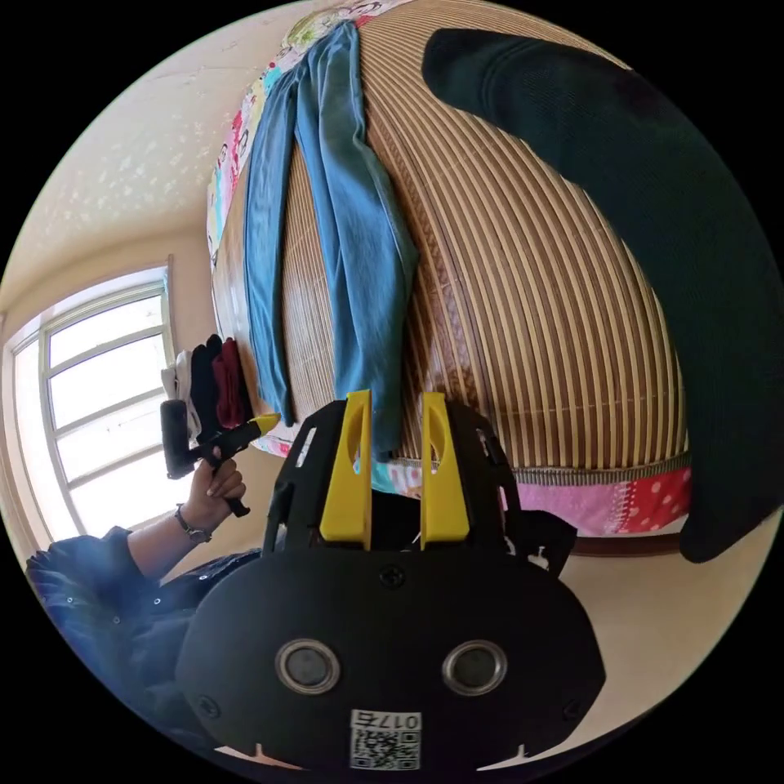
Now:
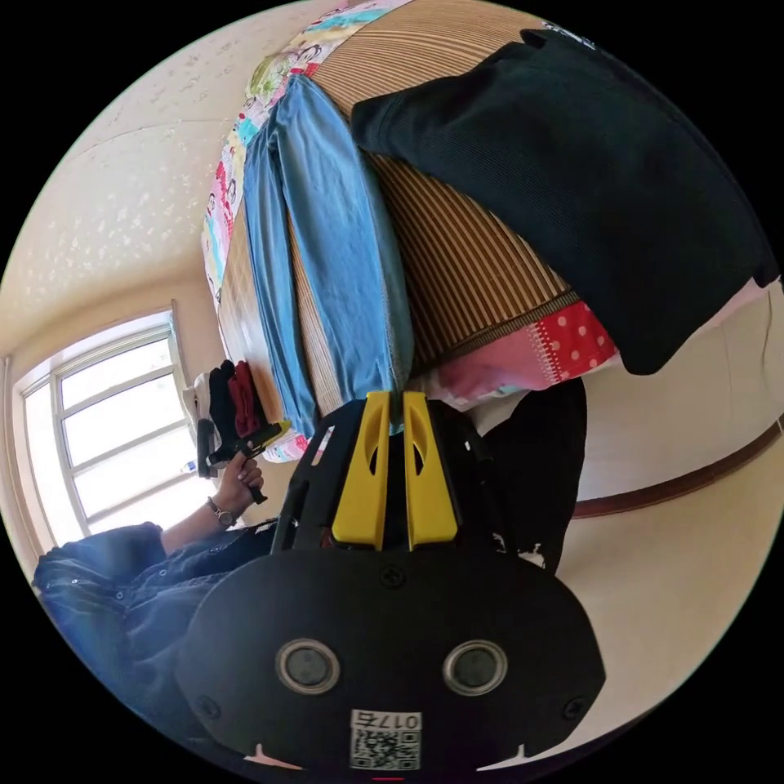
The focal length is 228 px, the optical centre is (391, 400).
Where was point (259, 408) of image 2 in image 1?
[245, 396]
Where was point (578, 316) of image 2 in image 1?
[673, 483]
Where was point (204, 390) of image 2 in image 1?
[185, 370]
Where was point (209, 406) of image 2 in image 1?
[189, 388]
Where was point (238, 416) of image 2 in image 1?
[220, 403]
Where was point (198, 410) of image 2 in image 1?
[177, 392]
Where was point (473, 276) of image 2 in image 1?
[582, 386]
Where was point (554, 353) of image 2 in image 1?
[628, 515]
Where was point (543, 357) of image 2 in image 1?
[614, 516]
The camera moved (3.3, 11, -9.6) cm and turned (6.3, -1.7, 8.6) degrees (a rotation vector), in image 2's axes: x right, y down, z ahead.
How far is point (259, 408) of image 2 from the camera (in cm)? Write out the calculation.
Same point in image 1: (245, 396)
Lens distortion: too large to triangulate
Estimated depth ~ 86.2 cm
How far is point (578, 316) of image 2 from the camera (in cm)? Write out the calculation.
Same point in image 1: (673, 483)
Lens distortion: too large to triangulate
Estimated depth ~ 15.8 cm
